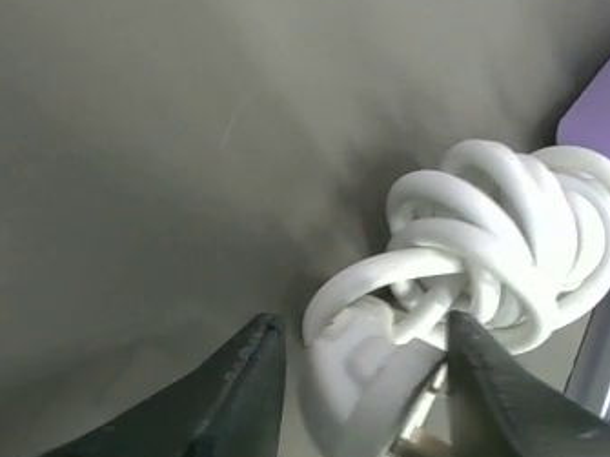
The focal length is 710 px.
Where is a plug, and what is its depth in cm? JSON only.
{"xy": [370, 396], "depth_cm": 13.7}
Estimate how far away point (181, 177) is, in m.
0.149
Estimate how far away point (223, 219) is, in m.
0.158
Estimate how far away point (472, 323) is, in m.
0.138
